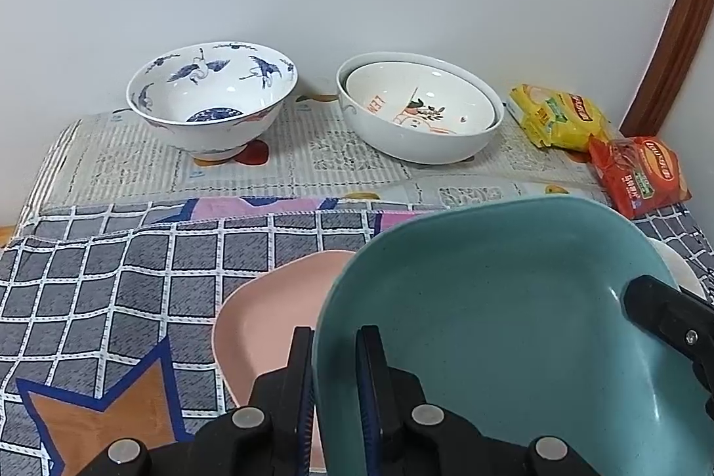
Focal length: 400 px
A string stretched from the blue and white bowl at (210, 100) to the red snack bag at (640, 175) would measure 551 mm.
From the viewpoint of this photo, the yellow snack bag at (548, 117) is 465 mm away.
